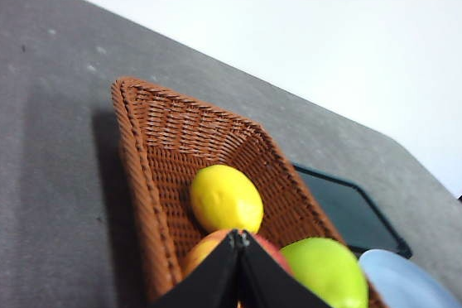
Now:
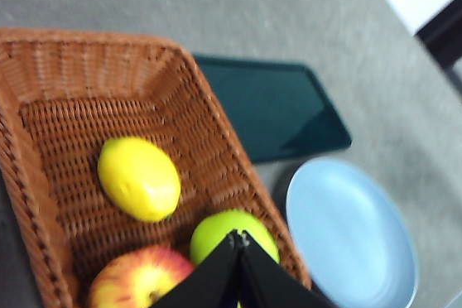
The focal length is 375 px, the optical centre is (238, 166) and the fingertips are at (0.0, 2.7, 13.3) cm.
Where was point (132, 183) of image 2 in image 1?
[223, 192]
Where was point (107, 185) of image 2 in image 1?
[200, 198]
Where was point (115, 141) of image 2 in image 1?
[210, 166]
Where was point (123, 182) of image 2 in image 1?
[216, 191]
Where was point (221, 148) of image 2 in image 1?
[296, 201]
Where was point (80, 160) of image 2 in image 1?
[173, 190]
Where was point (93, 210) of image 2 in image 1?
[184, 228]
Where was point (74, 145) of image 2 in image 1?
[168, 179]
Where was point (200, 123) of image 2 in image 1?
[275, 183]
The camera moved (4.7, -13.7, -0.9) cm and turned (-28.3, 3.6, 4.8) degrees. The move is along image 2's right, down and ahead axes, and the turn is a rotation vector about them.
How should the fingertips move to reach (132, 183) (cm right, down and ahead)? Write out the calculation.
In image 1: (223, 192)
Lens distortion: small
With the camera's turn undone = (223, 192) rotated by (28.3, -3.6, -4.8) degrees = (190, -1)
Parallax in y = -1 - 183 = -184 px
Pixels from centre = -1 - 166 = -167 px
Depth = (focal length * move down - pixels from centre * move ahead) / parallax = (375 * (-13.7) - (-167) * (-0.9)) / (-184) = (-5137.5 - 150.3) / (-184) = -5287.8 / (-184) = 28.7 cm
Right of the camera = (x - centre x) * depth / focal length = (132 - 238) * 28.7 / 375 = -8.1 cm
Down from the camera = (y - centre y) * depth / focal length = (183 - 166) * 28.7 / 375 = 1.3 cm
Offset = (right, down, depth) - fingertips = (-8.1, 1.3, 28.7) - (0.0, 2.7, 13.3) = (-8.1, -1.4, 15.4) cm
Between the fingers? no
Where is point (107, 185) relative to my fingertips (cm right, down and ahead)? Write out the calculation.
In image 1: (200, 198)
Lens distortion: small
With the camera's turn undone = (200, 198) rotated by (28.3, -3.6, -4.8) degrees = (166, 8)
Parallax in y = 8 - 185 = -177 px
Pixels from centre = 8 - 166 = -158 px
Depth = (focal length * move down - pixels from centre * move ahead) / parallax = (375 * (-13.7) - (-158) * (-0.9)) / (-177) = (-5137.5 - 142.2) / (-177) = -5279.7 / (-177) = 29.8 cm
Right of the camera = (x - centre x) * depth / focal length = (107 - 238) * 29.8 / 375 = -10.4 cm
Down from the camera = (y - centre y) * depth / focal length = (185 - 166) * 29.8 / 375 = 1.5 cm
Offset = (right, down, depth) - fingertips = (-10.4, 1.5, 29.8) - (0.0, 2.7, 13.3) = (-10.4, -1.2, 16.5) cm
Between the fingers? no
